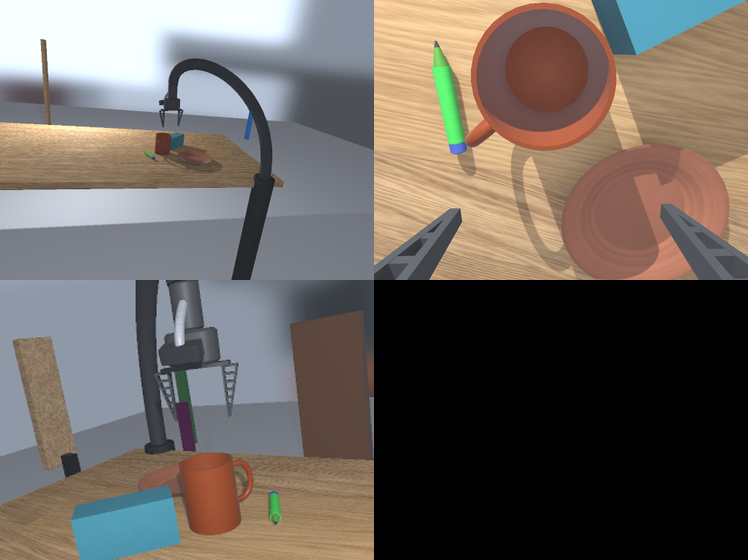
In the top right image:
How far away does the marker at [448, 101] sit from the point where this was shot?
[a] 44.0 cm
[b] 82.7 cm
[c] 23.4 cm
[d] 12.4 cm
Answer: [c]
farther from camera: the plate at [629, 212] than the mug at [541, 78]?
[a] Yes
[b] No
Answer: [a]
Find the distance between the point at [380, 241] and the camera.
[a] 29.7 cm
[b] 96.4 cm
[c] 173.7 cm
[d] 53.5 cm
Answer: [a]
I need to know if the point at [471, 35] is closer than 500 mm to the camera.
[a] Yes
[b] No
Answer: [a]
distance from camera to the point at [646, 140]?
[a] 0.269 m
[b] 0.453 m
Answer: [a]
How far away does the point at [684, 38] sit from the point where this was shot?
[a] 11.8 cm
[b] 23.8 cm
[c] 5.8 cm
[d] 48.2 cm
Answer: [b]
